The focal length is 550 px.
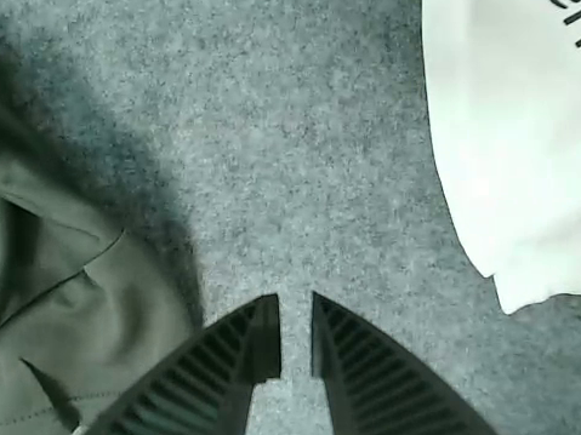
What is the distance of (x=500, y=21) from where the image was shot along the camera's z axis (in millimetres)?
198

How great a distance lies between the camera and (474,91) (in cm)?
20.2

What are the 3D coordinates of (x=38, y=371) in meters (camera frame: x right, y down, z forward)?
(-0.110, 0.067, 0.245)

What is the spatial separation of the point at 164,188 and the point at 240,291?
5.6 centimetres

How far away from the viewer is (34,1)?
0.23m

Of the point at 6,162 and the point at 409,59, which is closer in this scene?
the point at 6,162

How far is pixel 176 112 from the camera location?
228 mm

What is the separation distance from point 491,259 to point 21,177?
0.18 m

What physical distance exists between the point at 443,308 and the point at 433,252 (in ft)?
0.08

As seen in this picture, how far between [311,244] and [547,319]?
10.7cm

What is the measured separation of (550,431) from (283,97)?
18.9 centimetres

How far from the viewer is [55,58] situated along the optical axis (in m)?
0.23

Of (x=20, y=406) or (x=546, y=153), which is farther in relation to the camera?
(x=20, y=406)

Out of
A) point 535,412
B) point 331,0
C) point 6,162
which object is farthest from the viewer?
point 535,412

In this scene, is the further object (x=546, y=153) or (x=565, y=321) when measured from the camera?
(x=565, y=321)

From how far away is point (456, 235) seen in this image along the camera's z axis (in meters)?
0.23

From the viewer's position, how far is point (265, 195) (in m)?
0.23

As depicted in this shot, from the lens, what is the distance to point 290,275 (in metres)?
0.24

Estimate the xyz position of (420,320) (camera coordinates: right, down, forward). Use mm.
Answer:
(57, 45, 238)

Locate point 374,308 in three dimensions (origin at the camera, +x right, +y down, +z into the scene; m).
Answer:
(0.037, 0.040, 0.239)

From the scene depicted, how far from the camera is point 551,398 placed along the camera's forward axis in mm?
239

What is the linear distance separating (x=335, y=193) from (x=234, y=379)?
0.451 ft

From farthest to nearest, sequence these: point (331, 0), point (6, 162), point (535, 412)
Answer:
point (535, 412), point (331, 0), point (6, 162)
